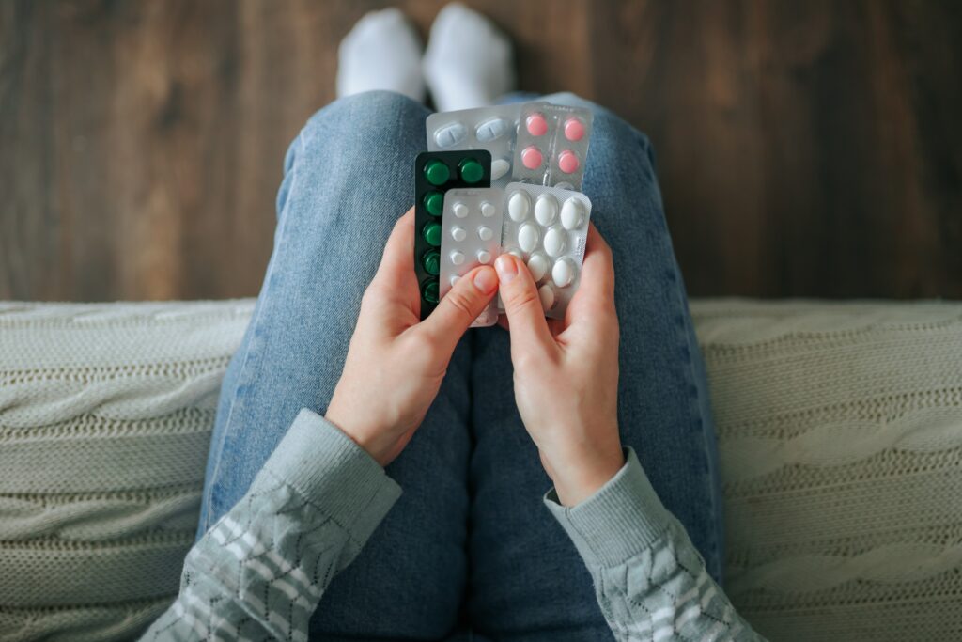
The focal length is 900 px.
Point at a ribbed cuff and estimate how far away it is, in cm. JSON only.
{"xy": [333, 475], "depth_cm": 51.5}
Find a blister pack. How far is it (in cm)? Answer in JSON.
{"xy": [434, 207], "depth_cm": 55.2}
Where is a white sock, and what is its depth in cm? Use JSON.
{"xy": [381, 55], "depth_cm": 90.3}
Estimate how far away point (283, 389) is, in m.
0.58
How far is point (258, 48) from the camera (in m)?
0.93
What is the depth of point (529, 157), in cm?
56.6
